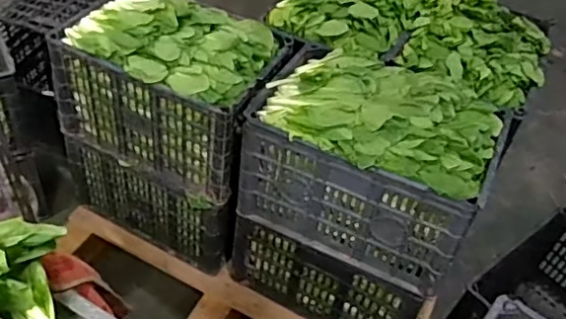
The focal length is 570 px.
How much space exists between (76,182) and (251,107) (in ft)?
2.148

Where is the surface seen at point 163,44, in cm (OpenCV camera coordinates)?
(-25.6, -24.4, 120.2)

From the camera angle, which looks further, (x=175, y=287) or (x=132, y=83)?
(x=175, y=287)

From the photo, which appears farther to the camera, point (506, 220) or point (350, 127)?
point (506, 220)

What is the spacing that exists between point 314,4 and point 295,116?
437mm

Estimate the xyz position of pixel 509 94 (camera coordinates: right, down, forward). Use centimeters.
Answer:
(50.4, -14.5, 128.9)

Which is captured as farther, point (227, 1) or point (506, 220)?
point (227, 1)

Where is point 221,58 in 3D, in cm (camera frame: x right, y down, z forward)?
(-13.3, -21.7, 121.7)

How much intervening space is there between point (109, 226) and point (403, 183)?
2.908 feet

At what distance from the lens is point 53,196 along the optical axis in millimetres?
1854

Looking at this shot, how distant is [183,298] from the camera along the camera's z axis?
1612 mm

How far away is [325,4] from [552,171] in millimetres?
1143

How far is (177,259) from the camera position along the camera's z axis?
5.040ft

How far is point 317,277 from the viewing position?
1.353 metres

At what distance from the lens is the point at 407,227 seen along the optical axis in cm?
112.3

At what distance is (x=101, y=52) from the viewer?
3.912 feet

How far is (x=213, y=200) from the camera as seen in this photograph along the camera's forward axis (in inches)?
51.62

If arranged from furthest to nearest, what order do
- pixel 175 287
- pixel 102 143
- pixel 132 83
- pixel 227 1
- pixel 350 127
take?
pixel 227 1 → pixel 175 287 → pixel 102 143 → pixel 132 83 → pixel 350 127

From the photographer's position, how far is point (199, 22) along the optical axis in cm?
129.1

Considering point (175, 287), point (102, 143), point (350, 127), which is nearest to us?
point (350, 127)

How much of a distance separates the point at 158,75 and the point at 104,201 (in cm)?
52.5

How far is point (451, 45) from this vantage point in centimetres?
136.1

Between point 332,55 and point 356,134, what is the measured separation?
0.288m
